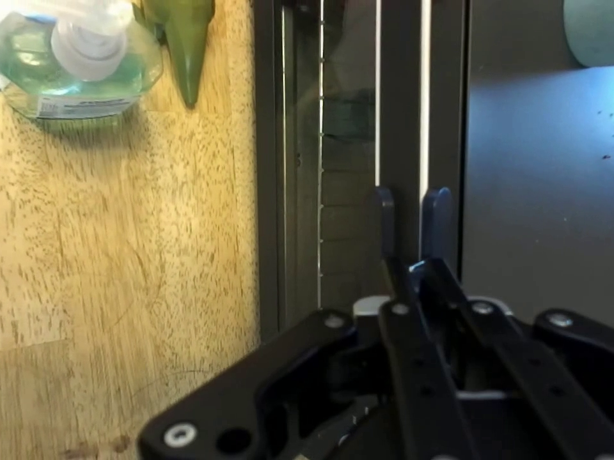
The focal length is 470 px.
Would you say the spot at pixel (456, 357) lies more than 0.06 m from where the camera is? yes
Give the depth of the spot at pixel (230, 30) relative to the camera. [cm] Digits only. 37.2
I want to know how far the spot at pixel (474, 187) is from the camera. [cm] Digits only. 22.5
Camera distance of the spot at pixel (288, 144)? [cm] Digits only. 34.3
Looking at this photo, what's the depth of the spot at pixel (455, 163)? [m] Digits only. 0.221
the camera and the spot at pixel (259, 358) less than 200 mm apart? yes
